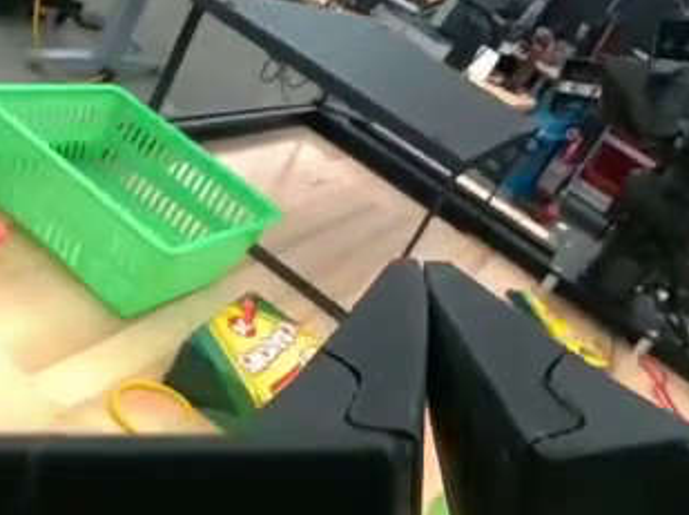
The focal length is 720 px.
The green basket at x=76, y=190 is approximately 16 centimeters in width.
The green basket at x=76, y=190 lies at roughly 36 centimeters from the camera.
